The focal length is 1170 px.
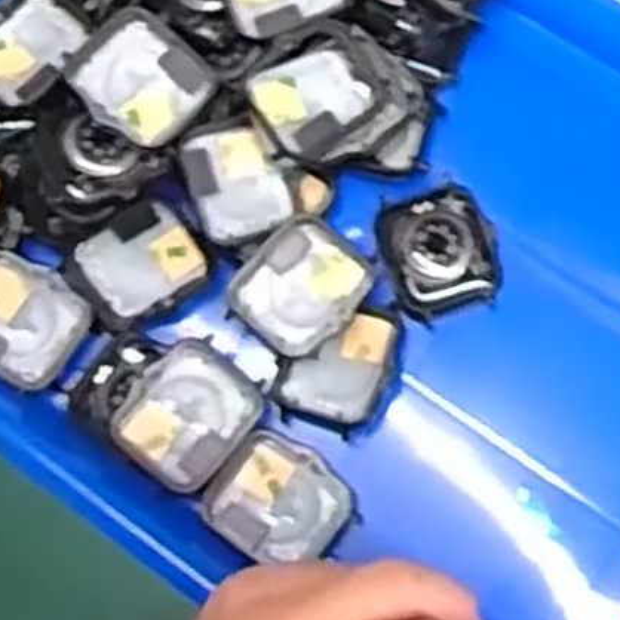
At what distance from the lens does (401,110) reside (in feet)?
1.315

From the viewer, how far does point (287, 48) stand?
0.396 meters

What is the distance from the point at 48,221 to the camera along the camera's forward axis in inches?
16.08

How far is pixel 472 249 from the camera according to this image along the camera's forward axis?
396 mm

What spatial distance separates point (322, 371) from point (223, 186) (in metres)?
0.072

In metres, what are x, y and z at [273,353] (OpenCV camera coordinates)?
(-0.012, 0.014, 0.394)

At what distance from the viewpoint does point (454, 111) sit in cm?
41.3

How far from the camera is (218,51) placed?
40.9 centimetres

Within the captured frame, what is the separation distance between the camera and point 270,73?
393mm

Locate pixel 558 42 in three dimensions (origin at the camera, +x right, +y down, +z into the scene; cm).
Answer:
(8.9, -9.6, 40.7)

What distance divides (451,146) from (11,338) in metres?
0.166

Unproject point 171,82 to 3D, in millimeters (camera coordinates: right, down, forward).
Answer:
(-47, -78, 403)

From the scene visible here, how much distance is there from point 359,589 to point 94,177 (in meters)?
0.169

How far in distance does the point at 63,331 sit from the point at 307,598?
14.5 cm

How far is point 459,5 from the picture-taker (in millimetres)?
397

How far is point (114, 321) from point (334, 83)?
0.364 feet

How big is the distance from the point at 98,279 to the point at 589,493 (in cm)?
18.1

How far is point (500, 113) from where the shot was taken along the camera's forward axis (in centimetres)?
41.2
